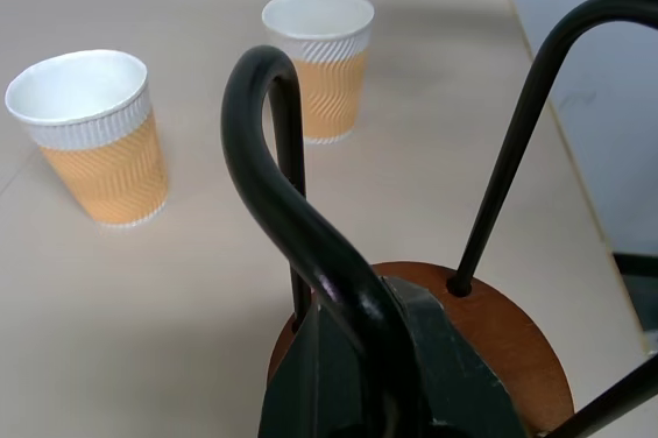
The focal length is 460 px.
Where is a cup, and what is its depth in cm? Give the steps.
Position in the image: (82, 104)
Edge pixels: (54, 168), (149, 96)
Size in pixels = sqrt((149 - 54)^2 + (168 - 96)^2) = 119 px
Real size ≈ 6.6 cm
Distance = focal length * real size / size in pixels = 460 * 6.6 / 119 = 25.5 cm
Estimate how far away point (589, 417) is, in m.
0.113
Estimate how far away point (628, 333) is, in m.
0.236
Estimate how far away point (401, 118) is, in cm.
35.3
